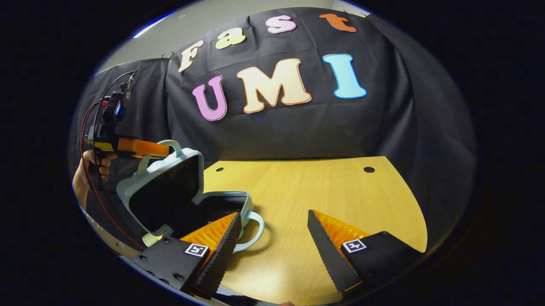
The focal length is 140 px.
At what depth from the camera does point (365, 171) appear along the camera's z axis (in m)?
0.527

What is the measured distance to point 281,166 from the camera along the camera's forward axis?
2.410 feet

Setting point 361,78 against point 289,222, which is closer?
point 289,222

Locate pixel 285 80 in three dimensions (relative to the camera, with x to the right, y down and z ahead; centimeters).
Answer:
(6.1, -44.5, 59.6)

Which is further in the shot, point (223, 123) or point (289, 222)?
point (223, 123)

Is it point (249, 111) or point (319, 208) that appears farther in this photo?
point (249, 111)

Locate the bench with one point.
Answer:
(319, 204)

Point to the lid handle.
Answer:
(174, 146)

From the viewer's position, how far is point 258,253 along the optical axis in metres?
0.275

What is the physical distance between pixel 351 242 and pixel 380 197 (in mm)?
442

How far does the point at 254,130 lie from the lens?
2.497ft

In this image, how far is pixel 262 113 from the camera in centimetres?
70.0

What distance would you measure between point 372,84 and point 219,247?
0.857 meters

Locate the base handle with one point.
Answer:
(253, 231)

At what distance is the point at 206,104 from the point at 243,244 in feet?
2.878

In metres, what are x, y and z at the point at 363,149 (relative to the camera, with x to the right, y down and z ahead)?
(0.499, -0.046, 0.633)

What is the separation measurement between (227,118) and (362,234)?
2.768ft

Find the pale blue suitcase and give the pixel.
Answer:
(183, 199)

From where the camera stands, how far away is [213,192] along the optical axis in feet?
1.531

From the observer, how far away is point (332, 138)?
663 mm

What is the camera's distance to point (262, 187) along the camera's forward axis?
58.0 cm
